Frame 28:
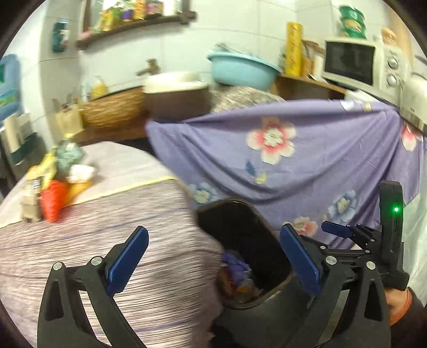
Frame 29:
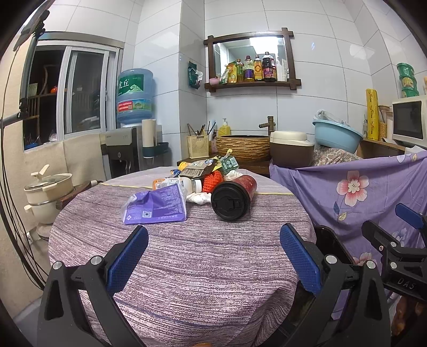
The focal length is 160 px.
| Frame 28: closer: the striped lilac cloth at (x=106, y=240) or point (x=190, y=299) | Point (x=190, y=299). |
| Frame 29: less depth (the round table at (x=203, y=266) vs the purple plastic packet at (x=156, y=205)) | The round table. |
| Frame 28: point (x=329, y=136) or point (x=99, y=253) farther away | Point (x=329, y=136). |
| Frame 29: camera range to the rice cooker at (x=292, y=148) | 70.5 cm. |
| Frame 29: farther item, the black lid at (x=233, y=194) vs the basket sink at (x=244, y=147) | The basket sink. |
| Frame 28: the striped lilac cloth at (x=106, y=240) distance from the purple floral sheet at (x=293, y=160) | 51.2 cm. |
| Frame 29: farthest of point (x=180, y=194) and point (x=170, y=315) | Point (x=180, y=194). |
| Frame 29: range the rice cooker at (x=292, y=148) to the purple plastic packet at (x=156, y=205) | 64.1 cm. |
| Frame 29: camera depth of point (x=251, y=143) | 84.8 cm. |
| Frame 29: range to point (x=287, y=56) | 89.3 cm. |
